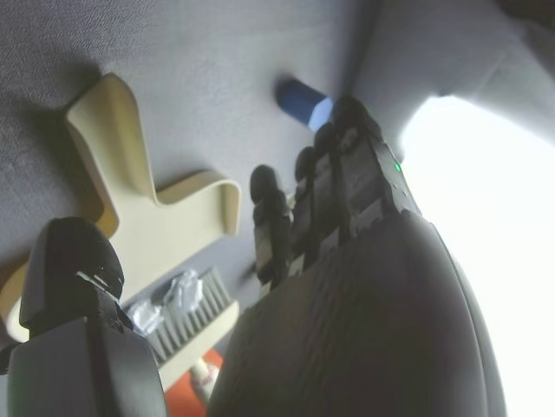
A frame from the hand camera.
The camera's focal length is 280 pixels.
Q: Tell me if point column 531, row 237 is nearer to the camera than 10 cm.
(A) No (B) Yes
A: A
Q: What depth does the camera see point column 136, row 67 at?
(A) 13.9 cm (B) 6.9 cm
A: A
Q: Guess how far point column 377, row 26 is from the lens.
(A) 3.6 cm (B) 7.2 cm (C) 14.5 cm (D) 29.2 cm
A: D
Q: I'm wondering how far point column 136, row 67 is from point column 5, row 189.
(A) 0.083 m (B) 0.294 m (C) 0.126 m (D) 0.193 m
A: A
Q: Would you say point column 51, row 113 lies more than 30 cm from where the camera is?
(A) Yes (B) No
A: B
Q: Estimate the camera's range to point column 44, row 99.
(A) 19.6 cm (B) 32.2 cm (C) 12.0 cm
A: C
